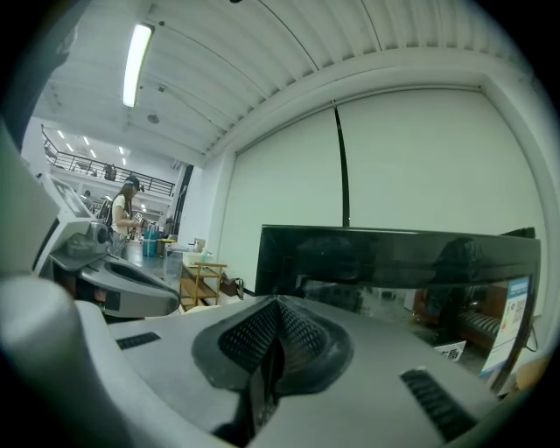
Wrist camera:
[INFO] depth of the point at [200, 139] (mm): 2070
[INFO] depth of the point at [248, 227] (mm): 1563
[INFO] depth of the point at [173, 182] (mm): 5262
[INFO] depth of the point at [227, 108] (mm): 1474
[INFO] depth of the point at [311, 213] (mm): 1075
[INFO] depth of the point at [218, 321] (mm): 61
